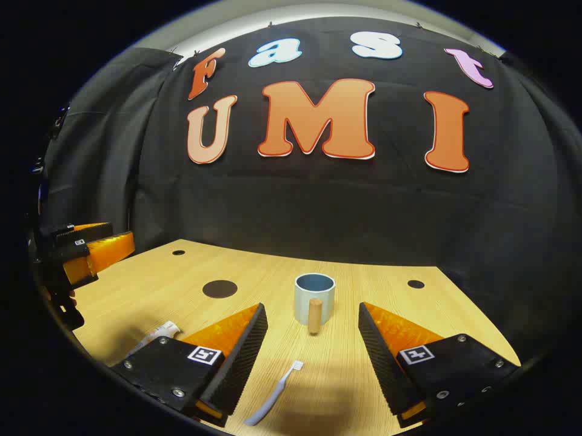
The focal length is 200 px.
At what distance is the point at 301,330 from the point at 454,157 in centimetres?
64.2

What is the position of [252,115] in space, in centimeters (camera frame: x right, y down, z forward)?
(-13.2, -37.1, 53.4)

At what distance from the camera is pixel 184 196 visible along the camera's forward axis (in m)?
0.717

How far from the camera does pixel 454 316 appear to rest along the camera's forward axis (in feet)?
0.803

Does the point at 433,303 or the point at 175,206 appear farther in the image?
the point at 175,206

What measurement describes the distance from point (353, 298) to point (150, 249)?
0.807 m

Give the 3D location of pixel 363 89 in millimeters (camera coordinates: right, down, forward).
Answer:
(195, -428, 415)

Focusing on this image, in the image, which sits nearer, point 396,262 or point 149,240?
point 396,262

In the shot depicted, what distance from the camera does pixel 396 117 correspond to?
0.414 metres

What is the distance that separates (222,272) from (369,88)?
74.0cm

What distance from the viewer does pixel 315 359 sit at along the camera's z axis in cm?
21.3

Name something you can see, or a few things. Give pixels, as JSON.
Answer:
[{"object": "cup", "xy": [314, 291]}]

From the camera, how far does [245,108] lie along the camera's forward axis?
1.750 ft

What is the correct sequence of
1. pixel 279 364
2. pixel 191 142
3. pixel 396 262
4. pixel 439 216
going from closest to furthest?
1. pixel 279 364
2. pixel 439 216
3. pixel 396 262
4. pixel 191 142

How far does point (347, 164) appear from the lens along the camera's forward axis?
1.648ft

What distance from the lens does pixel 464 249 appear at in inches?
17.86

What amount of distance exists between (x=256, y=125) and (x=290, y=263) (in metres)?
0.508

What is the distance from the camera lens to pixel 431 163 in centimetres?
42.3
